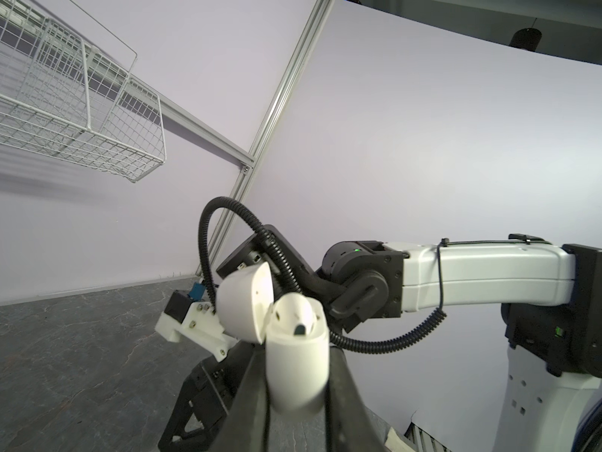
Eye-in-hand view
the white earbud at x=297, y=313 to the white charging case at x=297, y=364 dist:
13 millimeters
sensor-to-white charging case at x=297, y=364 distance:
72 millimeters
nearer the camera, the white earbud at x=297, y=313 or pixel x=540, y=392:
the white earbud at x=297, y=313
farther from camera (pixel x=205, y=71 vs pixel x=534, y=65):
pixel x=534, y=65
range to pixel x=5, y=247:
373 millimeters
